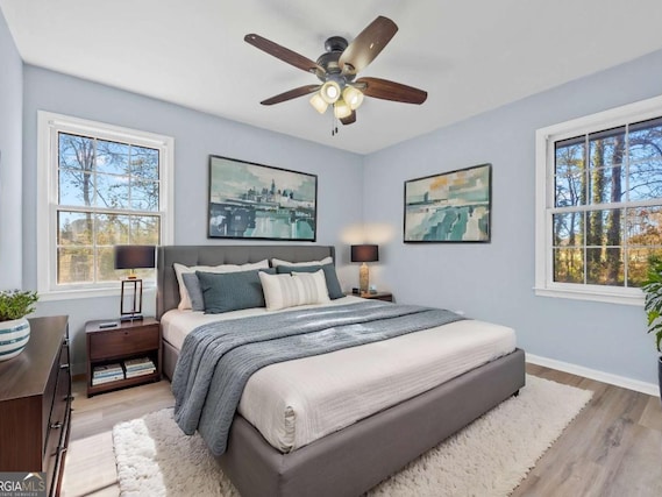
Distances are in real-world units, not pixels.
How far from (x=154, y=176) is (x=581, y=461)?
416 cm

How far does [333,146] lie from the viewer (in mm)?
4831

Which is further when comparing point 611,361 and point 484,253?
point 484,253

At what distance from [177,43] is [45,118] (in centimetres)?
140

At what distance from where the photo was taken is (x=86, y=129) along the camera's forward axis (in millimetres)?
3108

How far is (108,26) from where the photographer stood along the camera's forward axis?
233cm

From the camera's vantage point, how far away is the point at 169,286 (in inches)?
128

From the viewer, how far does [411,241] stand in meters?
4.48

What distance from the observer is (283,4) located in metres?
2.07

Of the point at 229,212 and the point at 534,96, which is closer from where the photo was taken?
the point at 534,96

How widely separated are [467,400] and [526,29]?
2.55 meters

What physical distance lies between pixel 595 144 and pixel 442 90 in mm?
1482

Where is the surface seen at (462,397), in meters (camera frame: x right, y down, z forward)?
(0.82, 0.92, 2.00)

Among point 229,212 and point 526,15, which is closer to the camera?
point 526,15

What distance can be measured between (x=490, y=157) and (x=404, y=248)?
160 cm

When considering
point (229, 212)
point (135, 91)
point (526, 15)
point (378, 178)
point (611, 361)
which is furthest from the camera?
point (378, 178)

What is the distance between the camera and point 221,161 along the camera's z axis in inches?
151

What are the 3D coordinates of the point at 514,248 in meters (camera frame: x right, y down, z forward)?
(1.94, 0.00, 3.40)

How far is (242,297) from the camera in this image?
313 cm

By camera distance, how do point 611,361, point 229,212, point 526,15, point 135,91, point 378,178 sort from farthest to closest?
point 378,178
point 229,212
point 135,91
point 611,361
point 526,15

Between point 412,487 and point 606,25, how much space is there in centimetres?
317

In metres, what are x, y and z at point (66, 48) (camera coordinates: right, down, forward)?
(-2.00, -1.52, 2.58)

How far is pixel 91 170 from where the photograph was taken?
321 centimetres
